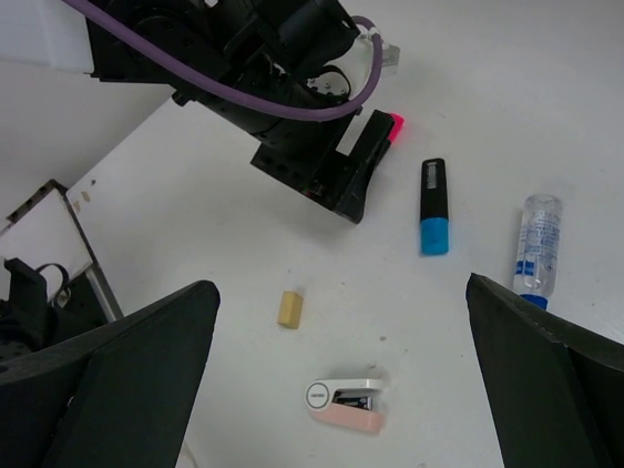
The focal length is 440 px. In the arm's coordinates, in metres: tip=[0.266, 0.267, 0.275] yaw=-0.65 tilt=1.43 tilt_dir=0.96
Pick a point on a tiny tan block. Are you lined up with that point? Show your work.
Tiny tan block: at (292, 303)
Going straight down, the gripper lands at: (452, 409)
Gap right in the image ~ -0.137 m
Gap up in the image ~ 0.102 m
Image right, in the arm's axes = (cos(yaw), sin(yaw)) = (cos(-0.65), sin(-0.65)) = (0.796, -0.605)
Image up, in the arm's axes = (-sin(yaw), cos(yaw)) = (0.605, 0.796)
Move = gap right * image right + gap up * image up = -0.137 * (0.796, -0.605) + 0.102 * (0.605, 0.796) = (-0.047, 0.164) m
Goal = tip + move = (0.266, 0.267) + (-0.047, 0.164) = (0.219, 0.431) m
Distance to move = sqrt((-0.047)**2 + 0.164**2) = 0.171 m
Lined up (within 0.02 m)? 0.171 >= 0.02, so no
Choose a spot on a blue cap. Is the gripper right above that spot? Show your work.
Blue cap: at (435, 227)
Going straight down, the gripper lands at: (452, 409)
Gap right in the image ~ 0.007 m, after correcting for the viewing angle (in raw pixels, the point is left of the landing spot)
Gap up in the image ~ 0.156 m
Image right, in the arm's axes = (cos(yaw), sin(yaw)) = (cos(-0.65), sin(-0.65)) = (0.796, -0.605)
Image up, in the arm's axes = (-sin(yaw), cos(yaw)) = (0.605, 0.796)
Move = gap right * image right + gap up * image up = 0.007 * (0.796, -0.605) + 0.156 * (0.605, 0.796) = (0.100, 0.120) m
Goal = tip + move = (0.266, 0.267) + (0.100, 0.120) = (0.366, 0.387) m
Distance to move = sqrt(0.100**2 + 0.120**2) = 0.156 m
Lined up (within 0.02 m)? 0.156 >= 0.02, so no
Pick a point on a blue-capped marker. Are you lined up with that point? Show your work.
Blue-capped marker: at (435, 190)
Going straight down, the gripper lands at: (452, 409)
Gap right in the image ~ 0.011 m, after correcting for the viewing angle (in raw pixels, the point is left of the landing spot)
Gap up in the image ~ 0.199 m
Image right, in the arm's axes = (cos(yaw), sin(yaw)) = (cos(-0.65), sin(-0.65)) = (0.796, -0.605)
Image up, in the arm's axes = (-sin(yaw), cos(yaw)) = (0.605, 0.796)
Move = gap right * image right + gap up * image up = 0.011 * (0.796, -0.605) + 0.199 * (0.605, 0.796) = (0.129, 0.152) m
Goal = tip + move = (0.266, 0.267) + (0.129, 0.152) = (0.395, 0.419) m
Distance to move = sqrt(0.129**2 + 0.152**2) = 0.199 m
Lined up (within 0.02 m)? 0.199 >= 0.02, so no
